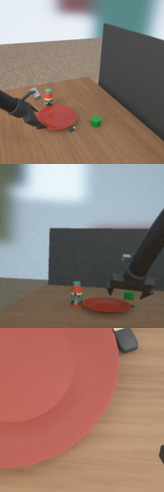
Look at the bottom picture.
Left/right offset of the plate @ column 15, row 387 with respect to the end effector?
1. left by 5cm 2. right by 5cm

1

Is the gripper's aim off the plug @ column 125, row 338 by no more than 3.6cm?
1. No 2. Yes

1

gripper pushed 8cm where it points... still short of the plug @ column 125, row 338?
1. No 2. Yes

2

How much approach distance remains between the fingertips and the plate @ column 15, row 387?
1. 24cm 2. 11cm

2

